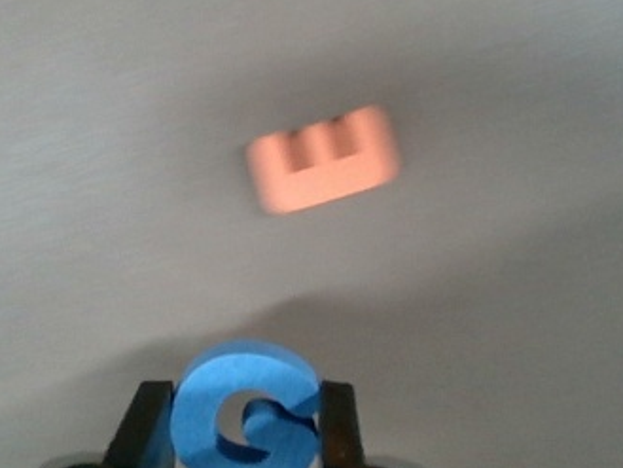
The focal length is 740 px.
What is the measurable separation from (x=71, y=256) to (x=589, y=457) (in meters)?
0.150

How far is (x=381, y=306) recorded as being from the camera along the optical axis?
19.8cm

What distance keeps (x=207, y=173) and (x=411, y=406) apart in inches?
3.27

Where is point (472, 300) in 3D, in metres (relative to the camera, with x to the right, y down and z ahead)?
(0.043, 0.017, 0.199)

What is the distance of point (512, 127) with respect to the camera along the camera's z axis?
7.62 inches

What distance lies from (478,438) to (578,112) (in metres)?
0.091

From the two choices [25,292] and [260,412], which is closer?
[260,412]

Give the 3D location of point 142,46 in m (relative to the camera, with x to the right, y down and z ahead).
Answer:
(-0.044, -0.049, 0.186)

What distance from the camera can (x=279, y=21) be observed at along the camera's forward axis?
0.187 m

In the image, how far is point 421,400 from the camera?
0.664 ft

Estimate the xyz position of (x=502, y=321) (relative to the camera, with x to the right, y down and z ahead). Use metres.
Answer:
(0.051, 0.023, 0.201)

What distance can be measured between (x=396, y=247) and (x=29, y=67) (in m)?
0.107

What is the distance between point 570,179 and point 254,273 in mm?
88

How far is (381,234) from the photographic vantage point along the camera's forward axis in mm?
196

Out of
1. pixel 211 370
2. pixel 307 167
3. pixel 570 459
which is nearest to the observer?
pixel 211 370

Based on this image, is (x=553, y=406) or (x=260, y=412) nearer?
(x=260, y=412)

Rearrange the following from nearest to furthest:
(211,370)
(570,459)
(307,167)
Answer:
1. (211,370)
2. (307,167)
3. (570,459)

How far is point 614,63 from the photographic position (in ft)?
0.632

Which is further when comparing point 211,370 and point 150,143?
point 150,143

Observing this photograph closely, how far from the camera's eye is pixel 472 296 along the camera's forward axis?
0.654 ft

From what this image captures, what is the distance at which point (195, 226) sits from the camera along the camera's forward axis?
193 mm

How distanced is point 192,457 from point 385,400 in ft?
0.207

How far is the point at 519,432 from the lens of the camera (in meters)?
0.205
